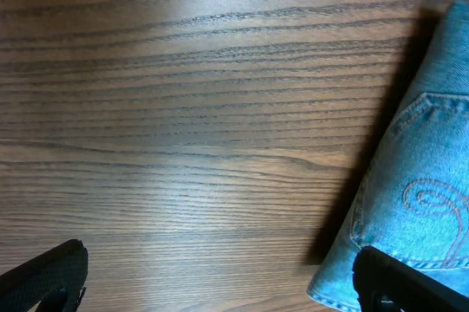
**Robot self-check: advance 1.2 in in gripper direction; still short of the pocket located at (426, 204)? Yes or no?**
yes

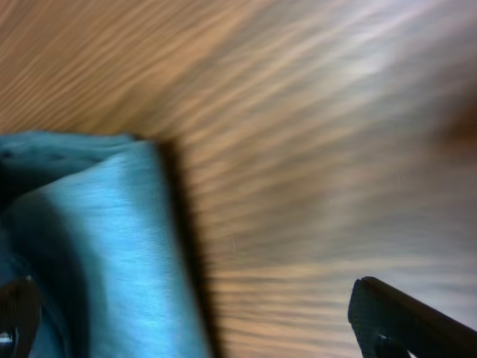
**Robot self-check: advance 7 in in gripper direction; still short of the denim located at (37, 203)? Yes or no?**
no

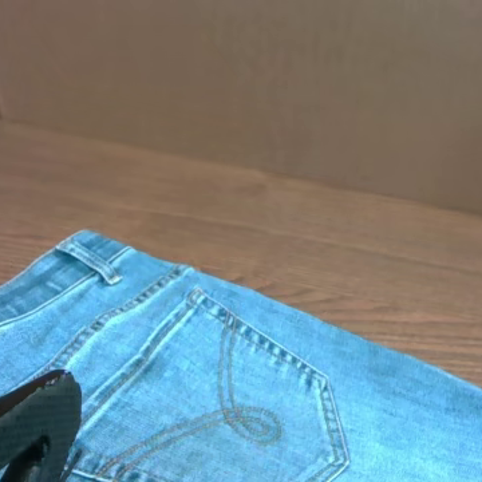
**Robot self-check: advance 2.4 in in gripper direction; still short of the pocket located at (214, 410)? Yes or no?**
yes

